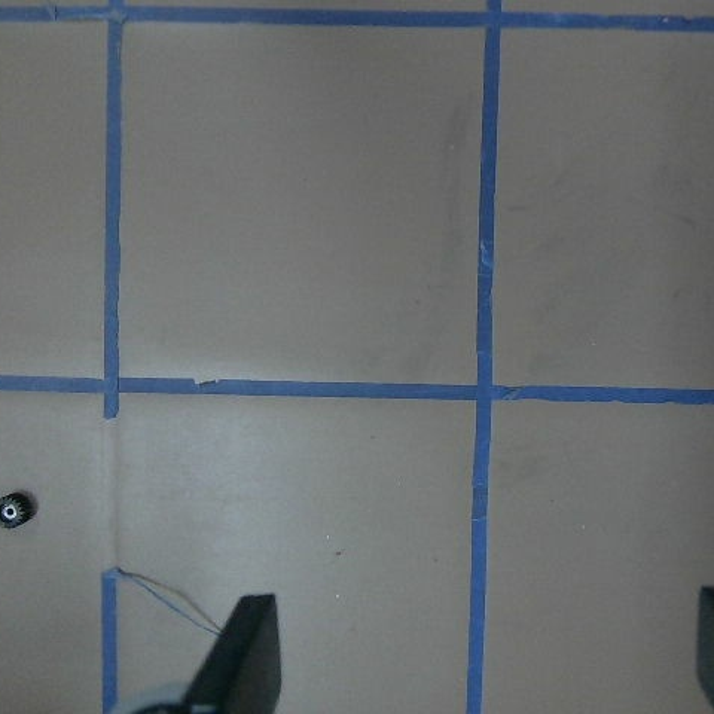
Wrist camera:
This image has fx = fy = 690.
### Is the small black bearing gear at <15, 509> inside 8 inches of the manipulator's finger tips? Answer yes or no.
No.

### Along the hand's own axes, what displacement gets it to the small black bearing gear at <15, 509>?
Left by 11.3 inches, down by 2.9 inches and forward by 11.2 inches.

